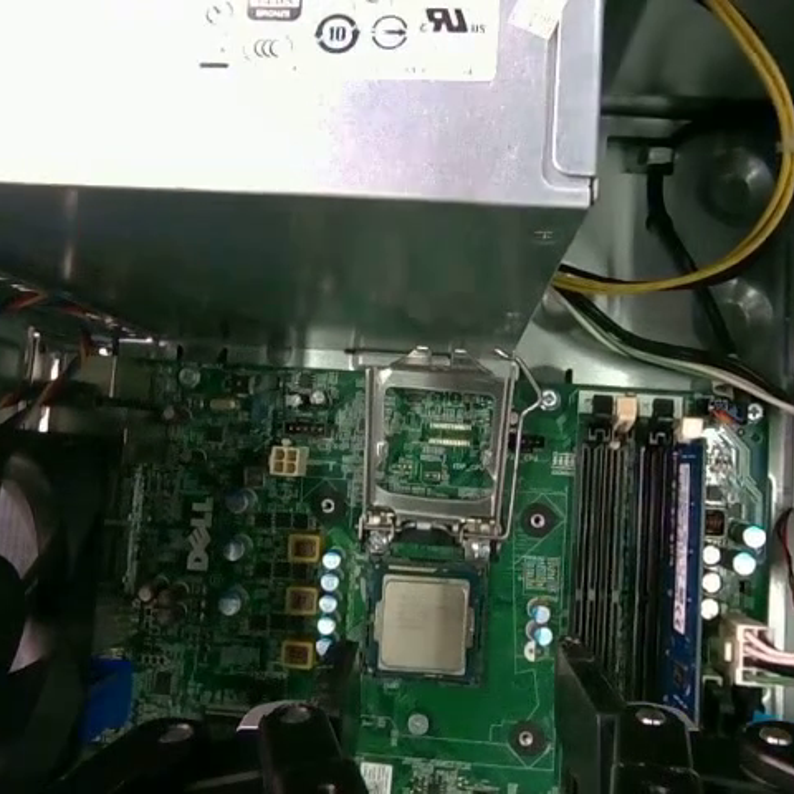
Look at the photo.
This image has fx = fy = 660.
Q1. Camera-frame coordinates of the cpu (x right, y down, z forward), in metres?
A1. (0.001, 0.077, 0.227)

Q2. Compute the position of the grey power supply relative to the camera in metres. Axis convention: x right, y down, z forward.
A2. (-0.031, -0.034, 0.102)

